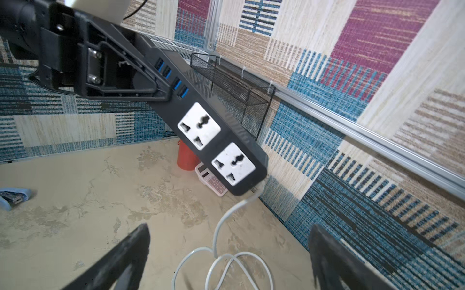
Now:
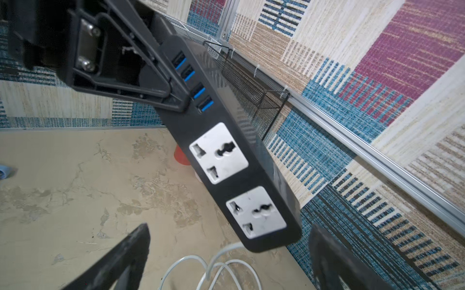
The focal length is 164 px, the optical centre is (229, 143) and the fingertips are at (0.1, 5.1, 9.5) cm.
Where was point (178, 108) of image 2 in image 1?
[164, 98]
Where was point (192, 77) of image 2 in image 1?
[170, 74]
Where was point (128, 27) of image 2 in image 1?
[121, 47]
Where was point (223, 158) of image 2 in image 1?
[203, 128]
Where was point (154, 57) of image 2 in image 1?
[141, 65]
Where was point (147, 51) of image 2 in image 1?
[136, 62]
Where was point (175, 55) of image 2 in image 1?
[156, 61]
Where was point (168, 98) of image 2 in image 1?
[156, 93]
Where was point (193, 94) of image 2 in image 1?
[173, 86]
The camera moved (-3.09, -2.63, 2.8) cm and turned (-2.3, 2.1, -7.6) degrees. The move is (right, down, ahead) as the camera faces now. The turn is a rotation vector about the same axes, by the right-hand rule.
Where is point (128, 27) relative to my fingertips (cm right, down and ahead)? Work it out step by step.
Match in image 1: (121, 47)
Lens distortion: small
Without the rotation = (121, 47) rotated by (2.3, -2.1, 7.6) degrees = (124, 21)
Parallax in y = 21 - 27 = -6 px, too small to triangulate
Depth ≈ 11.4 cm
Right of the camera ≈ -7.1 cm
Down from the camera ≈ -7.6 cm
Offset = (right, down, depth) - fingertips = (-7.1, -7.6, 11.4) - (0.1, 5.1, 9.5) = (-7.2, -12.7, 1.9) cm
Would closing now pinch that exact spot? no
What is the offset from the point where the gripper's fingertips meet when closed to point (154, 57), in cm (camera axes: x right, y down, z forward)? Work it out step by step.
Match in image 1: (141, 65)
Lens distortion: small, but non-square pixels can throw off triangulation
Depth ≈ 11.8 cm
Right of the camera ≈ -5.5 cm
Down from the camera ≈ -5.8 cm
Offset = (right, down, depth) - fingertips = (-5.5, -5.8, 11.8) - (0.1, 5.1, 9.5) = (-5.6, -10.9, 2.3) cm
Would closing now pinch that exact spot? no
